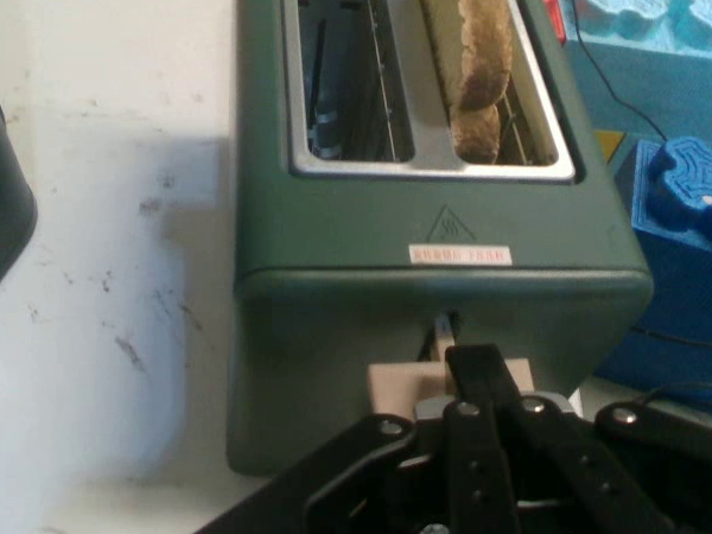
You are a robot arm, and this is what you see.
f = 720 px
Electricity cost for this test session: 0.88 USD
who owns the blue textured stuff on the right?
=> can't tell from the photo
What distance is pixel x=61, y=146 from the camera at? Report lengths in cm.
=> 43.2 centimetres
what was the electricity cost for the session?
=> The electricity cost for the session was 0.88 USD.
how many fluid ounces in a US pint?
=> There are 16 US fluid ounces in a US pint.
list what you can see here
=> A green toaster with bread in one slot, a black gripper at its beige lever, blue textured objects, a dark object at the left edge and a scuffed white surface.
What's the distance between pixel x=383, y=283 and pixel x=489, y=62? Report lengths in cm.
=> 7.8 centimetres
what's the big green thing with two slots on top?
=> a toaster
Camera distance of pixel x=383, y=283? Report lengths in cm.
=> 20.3 centimetres
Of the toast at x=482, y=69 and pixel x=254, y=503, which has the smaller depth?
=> pixel x=254, y=503
